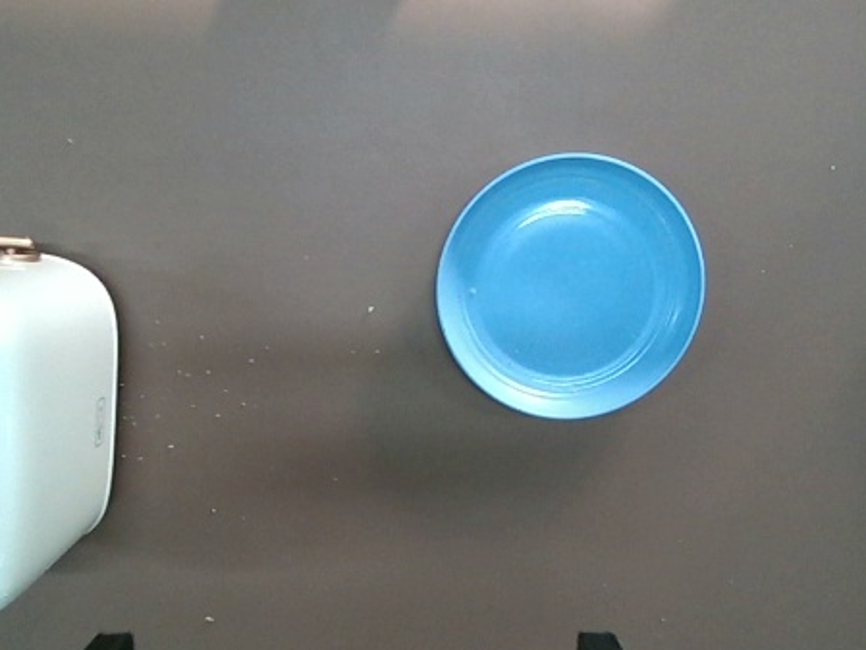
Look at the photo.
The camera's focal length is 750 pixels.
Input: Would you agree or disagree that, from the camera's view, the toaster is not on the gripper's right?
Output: agree
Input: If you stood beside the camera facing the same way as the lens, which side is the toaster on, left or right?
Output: left
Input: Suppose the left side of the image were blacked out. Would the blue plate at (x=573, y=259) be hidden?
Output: no
